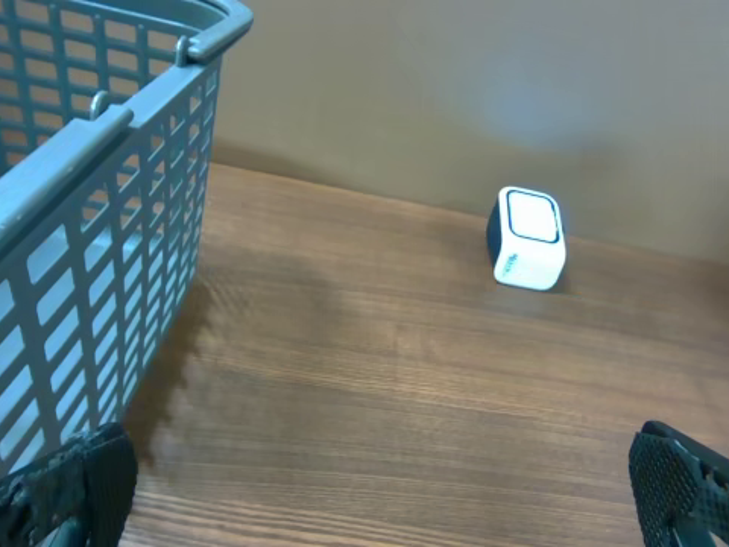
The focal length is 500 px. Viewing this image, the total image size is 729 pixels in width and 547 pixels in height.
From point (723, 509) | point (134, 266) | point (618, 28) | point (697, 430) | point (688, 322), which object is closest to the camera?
point (723, 509)

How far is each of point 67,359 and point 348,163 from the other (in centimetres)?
55.9

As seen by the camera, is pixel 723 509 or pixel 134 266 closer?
pixel 723 509

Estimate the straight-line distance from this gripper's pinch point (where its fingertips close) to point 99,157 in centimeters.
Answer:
15.7

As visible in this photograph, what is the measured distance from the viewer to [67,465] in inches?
3.10

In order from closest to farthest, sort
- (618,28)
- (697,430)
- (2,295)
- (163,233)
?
(2,295) < (163,233) < (697,430) < (618,28)

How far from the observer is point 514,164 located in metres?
0.730

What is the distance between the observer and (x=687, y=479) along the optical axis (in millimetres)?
75

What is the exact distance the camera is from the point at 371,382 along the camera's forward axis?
0.481 m

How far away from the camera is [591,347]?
0.583 m

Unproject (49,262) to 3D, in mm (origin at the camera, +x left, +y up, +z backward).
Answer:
(127, 5, -204)

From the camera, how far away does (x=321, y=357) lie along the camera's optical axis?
49.3cm

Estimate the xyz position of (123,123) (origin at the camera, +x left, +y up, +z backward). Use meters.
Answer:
(0.094, 0.059, -0.198)

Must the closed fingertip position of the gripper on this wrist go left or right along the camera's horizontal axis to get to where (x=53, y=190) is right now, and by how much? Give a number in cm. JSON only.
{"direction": "left", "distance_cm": 10.2}

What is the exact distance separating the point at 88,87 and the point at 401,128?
1.307ft

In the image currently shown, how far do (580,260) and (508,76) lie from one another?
0.292 m

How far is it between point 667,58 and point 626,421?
1.542 ft

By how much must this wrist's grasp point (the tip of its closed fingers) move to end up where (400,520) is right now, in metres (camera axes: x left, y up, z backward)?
(-0.024, -0.158, -0.286)

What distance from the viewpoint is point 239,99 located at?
0.698m

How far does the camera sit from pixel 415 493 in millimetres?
401

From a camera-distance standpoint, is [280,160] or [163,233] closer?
[163,233]

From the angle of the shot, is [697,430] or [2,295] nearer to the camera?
[2,295]

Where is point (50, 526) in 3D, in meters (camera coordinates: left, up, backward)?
(0.047, -0.038, -0.075)

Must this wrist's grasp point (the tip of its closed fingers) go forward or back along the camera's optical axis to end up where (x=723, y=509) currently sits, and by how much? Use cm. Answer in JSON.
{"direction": "back", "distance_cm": 2.8}

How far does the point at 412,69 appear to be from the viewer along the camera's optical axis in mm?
656

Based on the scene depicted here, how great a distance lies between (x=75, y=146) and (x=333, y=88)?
54.8 cm

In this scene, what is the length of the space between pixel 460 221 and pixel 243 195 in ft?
1.062
